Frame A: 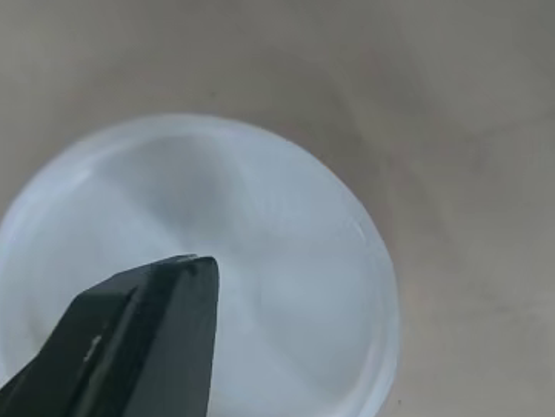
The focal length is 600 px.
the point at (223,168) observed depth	10.3 cm
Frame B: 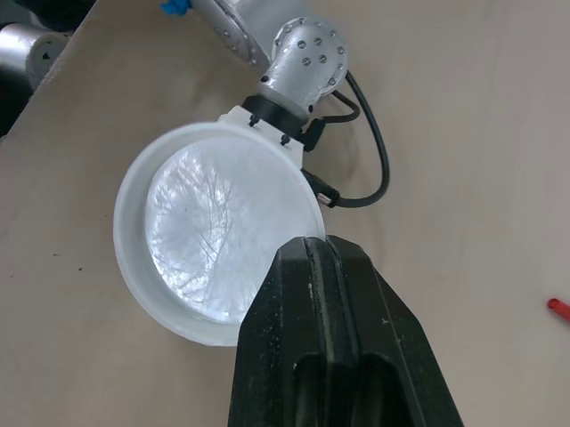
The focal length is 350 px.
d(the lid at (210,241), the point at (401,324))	6.9 cm
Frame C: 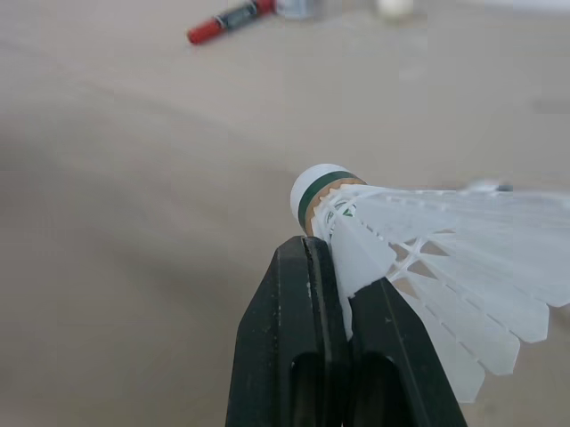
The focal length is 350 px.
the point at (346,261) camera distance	7.7 cm
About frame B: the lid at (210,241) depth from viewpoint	11.3 cm
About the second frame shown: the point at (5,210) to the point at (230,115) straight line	16.0 cm
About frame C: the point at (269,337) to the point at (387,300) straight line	2.3 cm
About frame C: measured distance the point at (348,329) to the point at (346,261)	1.8 cm
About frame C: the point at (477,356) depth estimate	10.1 cm
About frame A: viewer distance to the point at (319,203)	10.3 cm
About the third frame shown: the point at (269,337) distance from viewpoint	6.0 cm
